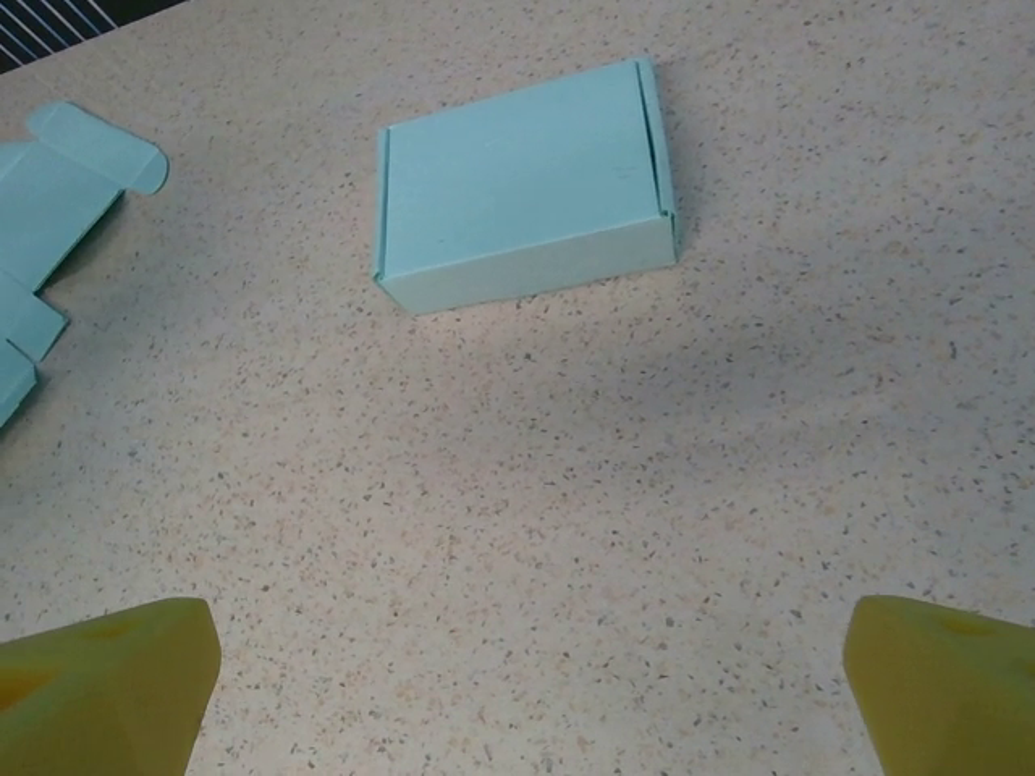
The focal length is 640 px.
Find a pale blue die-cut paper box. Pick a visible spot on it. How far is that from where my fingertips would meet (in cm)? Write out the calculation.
Where the fingertips would meet: at (529, 629), depth ~ 9.3 cm
Pale blue die-cut paper box: at (534, 189), depth ~ 31.3 cm
Forward = object depth - fingertip depth = 31.3 - 9.3 = 22.0 cm
Right of the fingertips ~ 0.6 cm
Down from the fingertips ~ -13.6 cm
Distance = sqrt(forward**2 + right**2 + down**2) = sqrt(22.0**2 + 0.6**2 + (-13.6)**2) = 25.9 cm
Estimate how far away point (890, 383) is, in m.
0.27
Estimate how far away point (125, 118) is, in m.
0.52
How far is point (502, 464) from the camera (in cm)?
31.3
